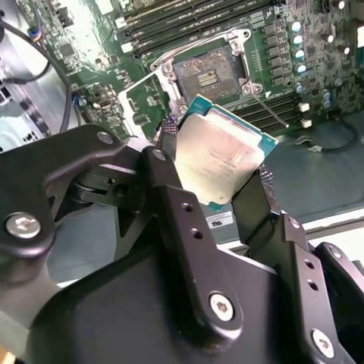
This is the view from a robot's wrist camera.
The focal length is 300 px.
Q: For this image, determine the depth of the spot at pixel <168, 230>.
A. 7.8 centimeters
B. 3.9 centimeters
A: A
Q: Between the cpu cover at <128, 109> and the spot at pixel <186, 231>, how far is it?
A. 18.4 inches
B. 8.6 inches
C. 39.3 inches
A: B
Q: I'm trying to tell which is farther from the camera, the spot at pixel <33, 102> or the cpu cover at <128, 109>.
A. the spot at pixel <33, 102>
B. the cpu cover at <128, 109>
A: A
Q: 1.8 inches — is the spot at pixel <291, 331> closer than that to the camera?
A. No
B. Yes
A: A
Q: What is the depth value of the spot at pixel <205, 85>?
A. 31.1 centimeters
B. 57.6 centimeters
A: A
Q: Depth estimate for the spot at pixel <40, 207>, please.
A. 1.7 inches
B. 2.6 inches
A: B
